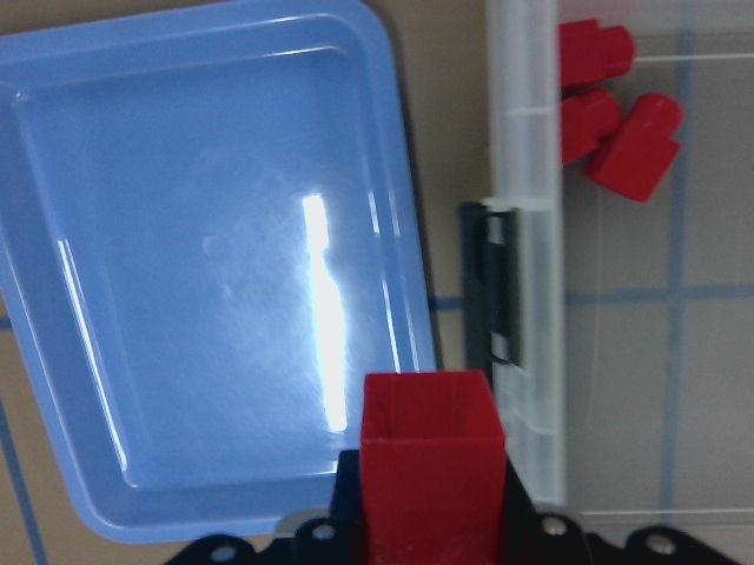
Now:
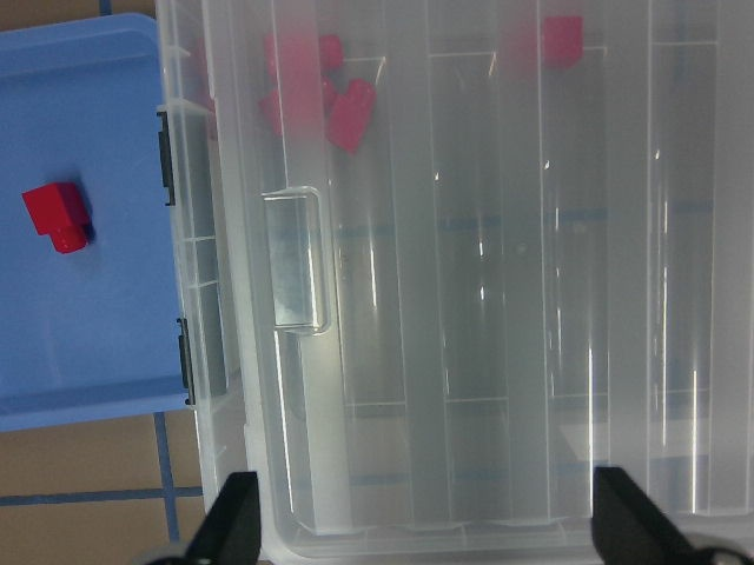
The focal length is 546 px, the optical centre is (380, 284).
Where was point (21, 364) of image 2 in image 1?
[158, 448]
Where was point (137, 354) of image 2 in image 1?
[305, 441]
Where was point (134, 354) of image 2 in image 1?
[302, 441]
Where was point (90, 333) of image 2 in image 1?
[245, 414]
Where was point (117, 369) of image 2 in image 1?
[279, 457]
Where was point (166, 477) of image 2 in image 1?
out of view
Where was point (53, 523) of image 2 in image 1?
out of view
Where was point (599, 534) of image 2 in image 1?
on the gripper
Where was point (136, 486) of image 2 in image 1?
out of view
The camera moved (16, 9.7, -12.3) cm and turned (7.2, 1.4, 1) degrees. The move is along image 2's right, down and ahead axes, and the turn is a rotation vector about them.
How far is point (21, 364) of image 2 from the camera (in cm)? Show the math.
In image 1: (158, 448)
Lens distortion: small
With the camera's turn undone = (158, 448) rotated by (-7.2, -1.4, -1) degrees = (135, 533)
Shift in y = 533 - 364 = 169 px
Pixels from centre = 533 - 284 = 249 px
Depth = (focal length * move down - pixels from centre * move ahead) / shift = (546 * 9.7 - 249 * (-12.3)) / 169 = (5296.2 - (-3062.7)) / 169 = 8358.9 / 169 = 49.5 cm
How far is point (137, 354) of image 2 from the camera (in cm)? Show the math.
In image 1: (305, 441)
Lens distortion: small
With the camera's turn undone = (305, 441) rotated by (-7.2, -1.4, -1) degrees = (291, 521)
Shift in y = 521 - 354 = 167 px
Pixels from centre = 521 - 284 = 237 px
Depth = (focal length * move down - pixels from centre * move ahead) / shift = (546 * 9.7 - 237 * (-12.3)) / 167 = (5296.2 - (-2915.1)) / 167 = 8211.3 / 167 = 49.2 cm
